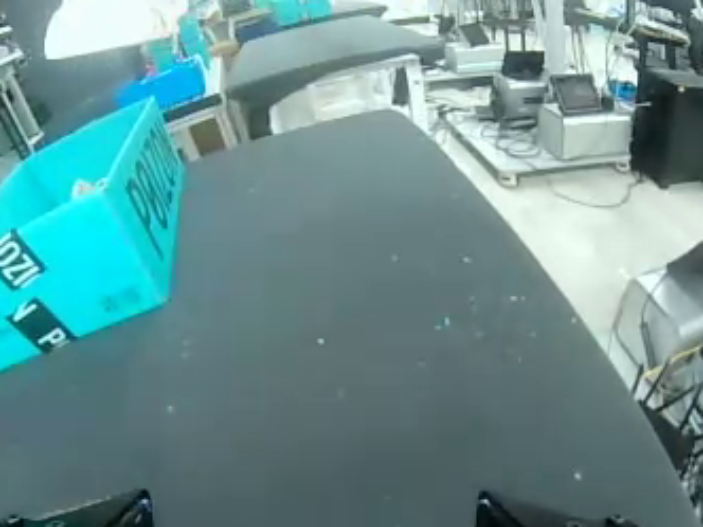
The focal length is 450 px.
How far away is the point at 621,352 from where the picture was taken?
3.404ft

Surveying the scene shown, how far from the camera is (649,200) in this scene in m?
1.743

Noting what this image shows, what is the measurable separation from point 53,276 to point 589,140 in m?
2.110

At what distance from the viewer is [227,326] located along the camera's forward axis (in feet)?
1.377

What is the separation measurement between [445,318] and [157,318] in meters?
0.301

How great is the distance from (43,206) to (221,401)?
1.982ft

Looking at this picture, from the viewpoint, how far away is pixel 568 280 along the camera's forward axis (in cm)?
140.6

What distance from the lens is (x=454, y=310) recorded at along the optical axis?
38.7cm

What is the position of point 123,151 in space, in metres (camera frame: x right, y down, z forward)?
(-0.255, -0.140, 0.457)

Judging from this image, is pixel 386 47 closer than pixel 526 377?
No

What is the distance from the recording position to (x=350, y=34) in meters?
1.683

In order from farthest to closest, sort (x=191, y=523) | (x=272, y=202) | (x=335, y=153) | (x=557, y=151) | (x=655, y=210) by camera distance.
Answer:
1. (x=557, y=151)
2. (x=655, y=210)
3. (x=335, y=153)
4. (x=272, y=202)
5. (x=191, y=523)

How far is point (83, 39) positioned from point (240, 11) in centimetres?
546.9

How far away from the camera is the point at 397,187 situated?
22.59 inches

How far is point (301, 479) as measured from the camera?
28.3cm

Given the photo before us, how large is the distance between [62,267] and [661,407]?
120.0cm

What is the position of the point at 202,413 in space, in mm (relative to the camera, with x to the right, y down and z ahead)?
(-124, 123, 341)

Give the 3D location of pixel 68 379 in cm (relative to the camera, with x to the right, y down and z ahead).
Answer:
(-30.7, 11.5, 40.3)

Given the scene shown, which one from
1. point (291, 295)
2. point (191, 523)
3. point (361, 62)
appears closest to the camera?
point (191, 523)

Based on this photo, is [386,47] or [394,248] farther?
[386,47]

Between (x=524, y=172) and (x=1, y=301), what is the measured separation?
1.945 metres

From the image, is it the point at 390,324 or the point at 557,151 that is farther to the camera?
the point at 557,151

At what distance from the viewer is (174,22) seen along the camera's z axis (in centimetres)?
28.8
